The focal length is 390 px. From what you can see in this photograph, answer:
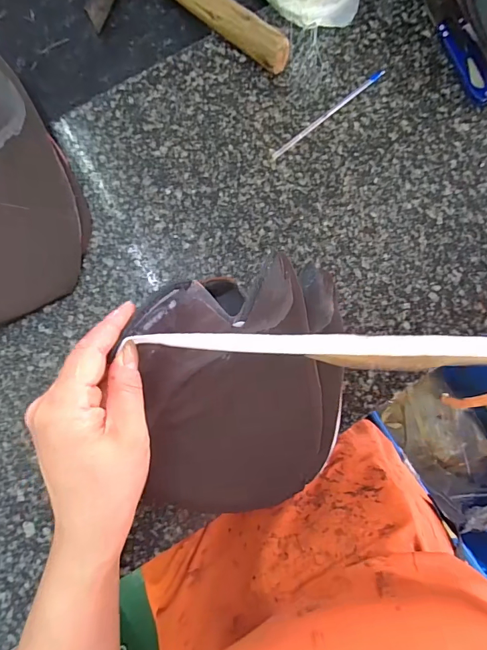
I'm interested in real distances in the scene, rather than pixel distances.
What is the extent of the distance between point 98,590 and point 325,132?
0.377 metres

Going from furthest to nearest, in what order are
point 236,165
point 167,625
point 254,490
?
1. point 167,625
2. point 236,165
3. point 254,490

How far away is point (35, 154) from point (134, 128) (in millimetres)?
81

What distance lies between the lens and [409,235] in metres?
0.333

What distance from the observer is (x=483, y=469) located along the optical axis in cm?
80.5

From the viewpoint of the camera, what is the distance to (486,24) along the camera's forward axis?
310 millimetres

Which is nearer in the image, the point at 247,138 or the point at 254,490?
the point at 254,490

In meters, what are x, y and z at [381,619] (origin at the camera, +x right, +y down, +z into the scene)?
(0.083, 0.178, 0.228)

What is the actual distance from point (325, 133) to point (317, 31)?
0.298 feet

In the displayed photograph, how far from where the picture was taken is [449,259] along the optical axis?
13.04 inches

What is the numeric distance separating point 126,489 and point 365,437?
1.153 feet

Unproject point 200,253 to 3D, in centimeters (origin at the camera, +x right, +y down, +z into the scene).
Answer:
(-3.5, -5.9, 32.8)

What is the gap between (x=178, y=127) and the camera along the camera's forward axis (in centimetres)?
33.9

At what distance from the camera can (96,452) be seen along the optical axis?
212 millimetres

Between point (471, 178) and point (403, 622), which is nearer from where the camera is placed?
point (403, 622)

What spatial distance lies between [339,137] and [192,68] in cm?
14.0

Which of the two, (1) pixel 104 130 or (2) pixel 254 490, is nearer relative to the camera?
(2) pixel 254 490

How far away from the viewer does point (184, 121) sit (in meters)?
0.340

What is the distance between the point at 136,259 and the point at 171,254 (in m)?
0.029

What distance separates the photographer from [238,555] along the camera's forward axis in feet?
1.240

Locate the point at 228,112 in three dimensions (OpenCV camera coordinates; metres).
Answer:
(-0.012, -0.182, 0.341)

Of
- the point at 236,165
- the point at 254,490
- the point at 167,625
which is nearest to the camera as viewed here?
the point at 254,490

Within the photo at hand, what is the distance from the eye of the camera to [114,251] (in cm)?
32.7
